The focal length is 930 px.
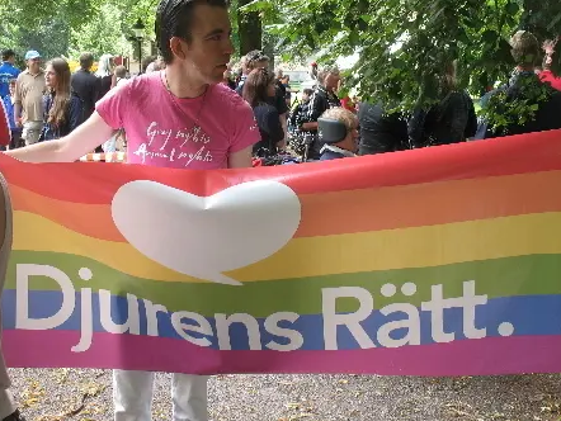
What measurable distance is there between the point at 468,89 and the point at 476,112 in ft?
1.56

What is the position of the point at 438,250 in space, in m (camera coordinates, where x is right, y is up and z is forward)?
(0.61, -0.15, 3.57)

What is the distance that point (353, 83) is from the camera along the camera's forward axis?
527cm

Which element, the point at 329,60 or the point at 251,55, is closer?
the point at 329,60

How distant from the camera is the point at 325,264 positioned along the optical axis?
3632 mm

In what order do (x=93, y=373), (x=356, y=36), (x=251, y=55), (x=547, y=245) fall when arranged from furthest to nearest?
(x=251, y=55)
(x=93, y=373)
(x=356, y=36)
(x=547, y=245)

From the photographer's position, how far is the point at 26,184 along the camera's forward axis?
3731mm

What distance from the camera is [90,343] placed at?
12.2 ft

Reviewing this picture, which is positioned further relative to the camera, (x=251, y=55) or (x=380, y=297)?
(x=251, y=55)

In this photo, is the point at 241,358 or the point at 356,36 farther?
the point at 356,36

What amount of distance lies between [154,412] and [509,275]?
106 inches

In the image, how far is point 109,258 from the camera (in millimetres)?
3668

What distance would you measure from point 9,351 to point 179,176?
3.32ft

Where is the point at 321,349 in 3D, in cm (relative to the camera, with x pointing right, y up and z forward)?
(16, -55, 364)

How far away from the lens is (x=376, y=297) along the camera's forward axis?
3.61m

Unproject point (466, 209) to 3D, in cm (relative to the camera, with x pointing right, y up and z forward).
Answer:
(72, 0, 355)

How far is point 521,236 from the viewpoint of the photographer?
3.53 meters

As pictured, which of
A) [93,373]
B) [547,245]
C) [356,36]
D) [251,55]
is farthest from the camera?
[251,55]

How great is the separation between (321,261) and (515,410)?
101 inches

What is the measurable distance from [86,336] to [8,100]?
13.3 m

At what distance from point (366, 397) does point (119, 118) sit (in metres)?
2.87

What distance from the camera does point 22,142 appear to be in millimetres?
15319

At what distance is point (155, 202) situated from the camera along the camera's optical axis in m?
3.62
